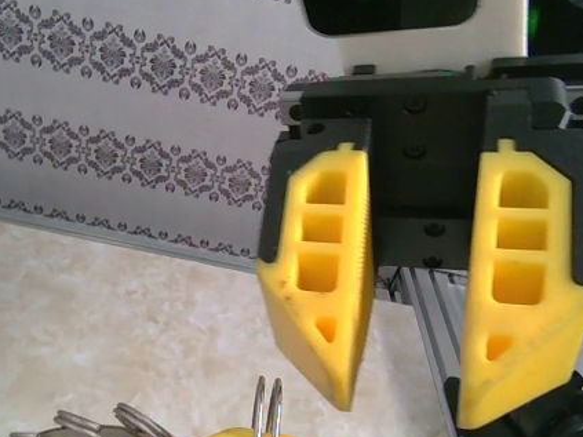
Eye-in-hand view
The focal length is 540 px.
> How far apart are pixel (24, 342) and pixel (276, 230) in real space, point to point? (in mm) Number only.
466
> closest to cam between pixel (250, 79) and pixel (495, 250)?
pixel (495, 250)
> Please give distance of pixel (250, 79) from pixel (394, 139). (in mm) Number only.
518
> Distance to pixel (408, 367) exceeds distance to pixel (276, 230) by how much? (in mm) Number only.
483
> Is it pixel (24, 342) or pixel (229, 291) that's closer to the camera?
pixel (24, 342)
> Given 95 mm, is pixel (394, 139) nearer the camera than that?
no
